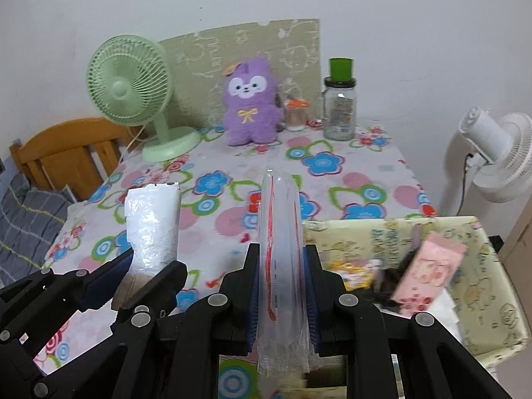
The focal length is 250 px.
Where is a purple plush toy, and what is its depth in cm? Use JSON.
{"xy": [253, 117], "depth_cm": 55.5}
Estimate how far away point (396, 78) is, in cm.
60.0
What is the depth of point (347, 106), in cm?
51.7
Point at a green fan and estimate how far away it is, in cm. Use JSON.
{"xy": [129, 74], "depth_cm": 40.0}
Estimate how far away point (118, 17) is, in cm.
48.8
